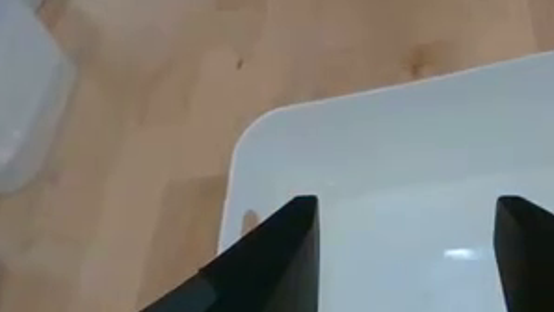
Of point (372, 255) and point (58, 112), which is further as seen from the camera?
point (58, 112)

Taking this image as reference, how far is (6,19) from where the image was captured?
1.452 feet

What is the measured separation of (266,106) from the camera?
1.306ft

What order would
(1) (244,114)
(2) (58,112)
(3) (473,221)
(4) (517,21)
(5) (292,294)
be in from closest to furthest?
(5) (292,294) < (3) (473,221) < (4) (517,21) < (1) (244,114) < (2) (58,112)

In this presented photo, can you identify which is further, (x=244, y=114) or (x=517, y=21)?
(x=244, y=114)

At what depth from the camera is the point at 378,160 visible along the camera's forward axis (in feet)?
0.970

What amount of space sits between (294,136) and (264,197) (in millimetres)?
32

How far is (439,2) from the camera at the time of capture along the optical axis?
0.382 metres

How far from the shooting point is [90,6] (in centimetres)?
56.0

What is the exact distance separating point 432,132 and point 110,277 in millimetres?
214

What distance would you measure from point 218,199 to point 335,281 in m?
0.099

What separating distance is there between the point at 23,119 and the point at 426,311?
12.50 inches

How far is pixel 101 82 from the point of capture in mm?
488

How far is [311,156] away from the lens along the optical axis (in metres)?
0.296

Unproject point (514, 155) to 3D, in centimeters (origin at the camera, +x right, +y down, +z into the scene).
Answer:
(11.6, 0.0, 28.3)

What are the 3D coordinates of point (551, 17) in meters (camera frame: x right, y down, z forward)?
(0.163, -0.082, 0.337)

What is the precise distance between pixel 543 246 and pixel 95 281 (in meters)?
0.336

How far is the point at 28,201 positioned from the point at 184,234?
0.468 feet

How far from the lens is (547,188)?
0.930 ft

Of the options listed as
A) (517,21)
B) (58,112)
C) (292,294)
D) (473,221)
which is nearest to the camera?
(292,294)

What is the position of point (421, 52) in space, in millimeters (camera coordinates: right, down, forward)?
(90, -64, 365)

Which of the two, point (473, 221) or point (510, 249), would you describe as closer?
point (510, 249)

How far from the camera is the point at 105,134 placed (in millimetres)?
451
